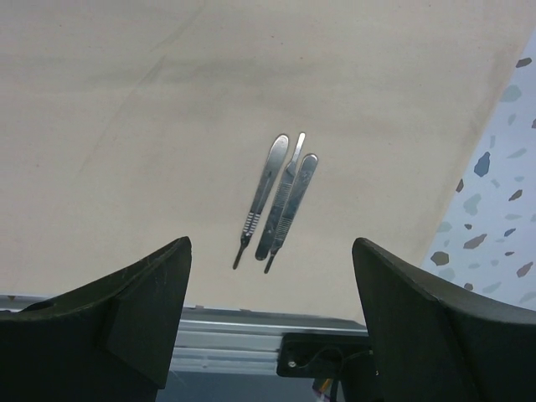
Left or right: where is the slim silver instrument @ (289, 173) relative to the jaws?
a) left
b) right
b
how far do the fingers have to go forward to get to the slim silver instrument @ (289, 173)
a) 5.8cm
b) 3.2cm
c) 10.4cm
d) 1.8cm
c
